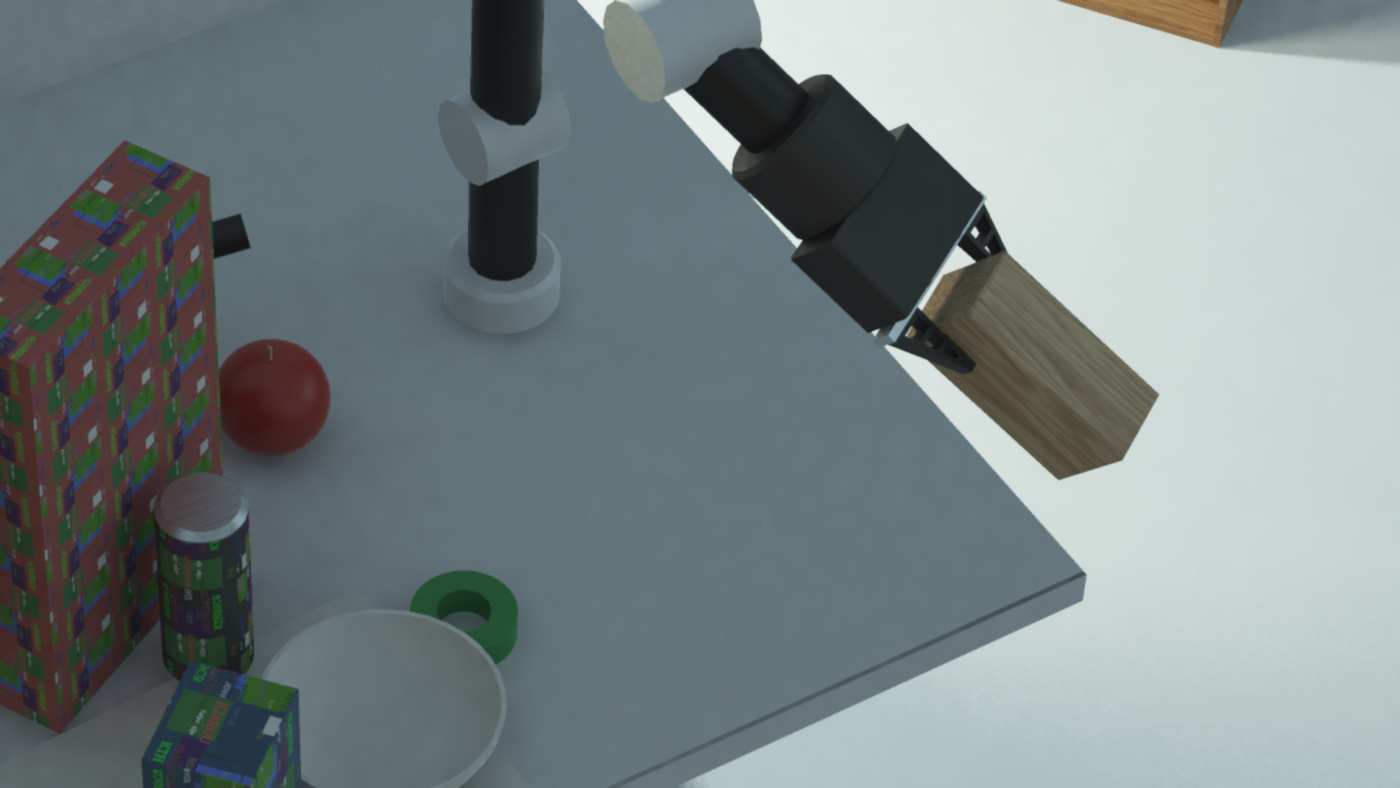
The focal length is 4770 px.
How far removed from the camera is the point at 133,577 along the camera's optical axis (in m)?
2.73

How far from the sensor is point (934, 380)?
3.88m

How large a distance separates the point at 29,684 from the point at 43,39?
54.0 cm

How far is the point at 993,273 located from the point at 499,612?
0.47 metres

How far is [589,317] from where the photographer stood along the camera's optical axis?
9.773ft

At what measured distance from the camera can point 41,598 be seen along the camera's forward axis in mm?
2644

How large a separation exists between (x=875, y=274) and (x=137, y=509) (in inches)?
19.99

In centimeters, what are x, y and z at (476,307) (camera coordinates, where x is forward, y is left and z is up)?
(294.8, 13.8, 5.3)

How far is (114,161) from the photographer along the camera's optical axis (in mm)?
2619

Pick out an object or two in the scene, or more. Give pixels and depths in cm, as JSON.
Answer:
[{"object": "can", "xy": [204, 574], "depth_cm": 267.7}, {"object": "bowl", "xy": [391, 701], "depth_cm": 274.7}]

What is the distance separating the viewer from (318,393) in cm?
285.5

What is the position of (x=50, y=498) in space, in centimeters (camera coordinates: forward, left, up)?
(259.3, 35.3, -5.7)

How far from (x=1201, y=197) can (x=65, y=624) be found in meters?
1.61

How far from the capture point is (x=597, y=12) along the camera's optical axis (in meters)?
4.18

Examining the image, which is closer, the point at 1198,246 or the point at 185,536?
the point at 185,536

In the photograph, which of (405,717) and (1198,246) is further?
(1198,246)

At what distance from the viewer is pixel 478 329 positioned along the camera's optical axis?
2.96 metres

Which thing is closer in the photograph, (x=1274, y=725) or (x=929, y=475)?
(x=929, y=475)
